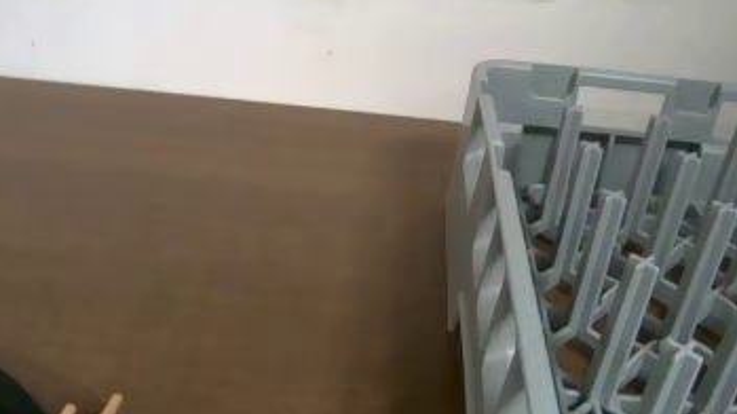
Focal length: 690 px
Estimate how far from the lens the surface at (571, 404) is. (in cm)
30.8 centimetres.
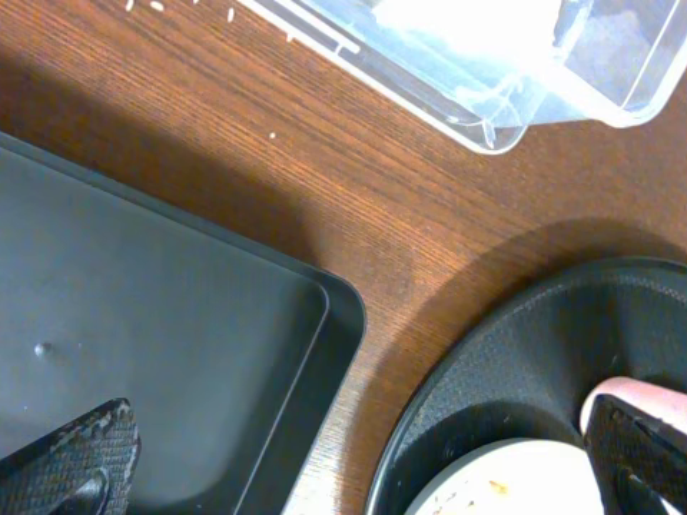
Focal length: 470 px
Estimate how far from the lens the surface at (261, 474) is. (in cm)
26.2 centimetres.
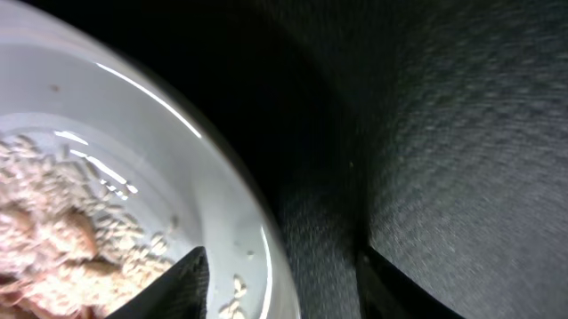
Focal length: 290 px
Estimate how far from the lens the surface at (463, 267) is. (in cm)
9.3 centimetres.
